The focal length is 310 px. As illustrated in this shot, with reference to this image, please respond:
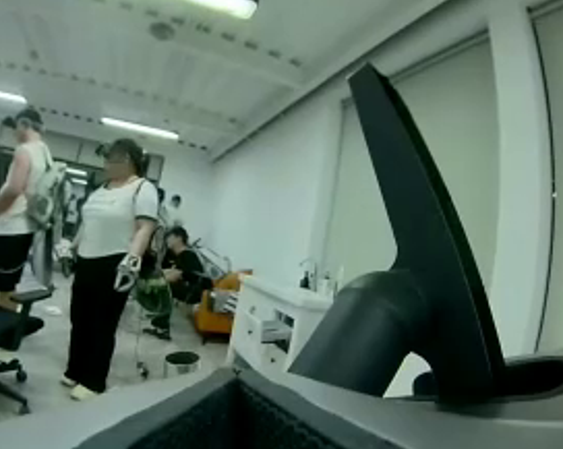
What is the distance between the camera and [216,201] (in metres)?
5.218

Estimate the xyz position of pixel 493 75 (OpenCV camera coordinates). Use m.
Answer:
(1.344, -0.903, 1.690)

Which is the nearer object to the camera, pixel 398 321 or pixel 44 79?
pixel 398 321

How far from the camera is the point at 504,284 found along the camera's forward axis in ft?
4.339

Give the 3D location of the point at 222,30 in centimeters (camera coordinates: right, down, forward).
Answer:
(-49.6, -178.5, 253.4)

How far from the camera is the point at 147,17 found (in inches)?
90.14

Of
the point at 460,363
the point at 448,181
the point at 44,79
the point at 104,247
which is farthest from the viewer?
the point at 44,79

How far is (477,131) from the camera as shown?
1.761 metres

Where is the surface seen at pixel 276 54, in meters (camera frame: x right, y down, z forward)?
(-0.017, -1.685, 2.881)

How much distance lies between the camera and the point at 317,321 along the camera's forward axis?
194.4cm

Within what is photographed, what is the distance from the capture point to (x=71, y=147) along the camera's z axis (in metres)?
4.241

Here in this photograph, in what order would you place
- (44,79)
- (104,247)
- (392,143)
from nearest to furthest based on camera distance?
(392,143), (104,247), (44,79)

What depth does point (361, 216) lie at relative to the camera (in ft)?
8.312

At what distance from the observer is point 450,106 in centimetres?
195.5

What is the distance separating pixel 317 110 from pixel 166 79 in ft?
6.626

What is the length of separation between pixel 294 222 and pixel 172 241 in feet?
4.289

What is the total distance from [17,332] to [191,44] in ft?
8.551

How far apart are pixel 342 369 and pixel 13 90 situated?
5554 mm

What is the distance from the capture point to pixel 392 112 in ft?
0.505

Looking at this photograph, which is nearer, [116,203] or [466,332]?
[466,332]

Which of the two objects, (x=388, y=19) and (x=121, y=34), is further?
(x=121, y=34)

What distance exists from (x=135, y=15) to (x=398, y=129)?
10.019 feet

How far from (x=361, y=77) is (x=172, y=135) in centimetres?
495.0
